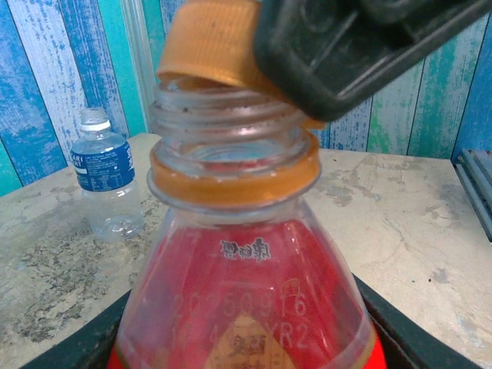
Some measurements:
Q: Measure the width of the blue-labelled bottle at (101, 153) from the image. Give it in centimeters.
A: Close to 6.1 cm.
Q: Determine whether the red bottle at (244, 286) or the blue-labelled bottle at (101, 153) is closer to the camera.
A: Going with the red bottle.
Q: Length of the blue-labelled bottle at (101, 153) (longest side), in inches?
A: Roughly 6.3 in at its longest.
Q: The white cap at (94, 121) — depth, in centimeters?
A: That's 32.7 cm.
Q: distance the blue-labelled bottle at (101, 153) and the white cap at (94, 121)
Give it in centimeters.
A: My estimate is 3.7 cm.
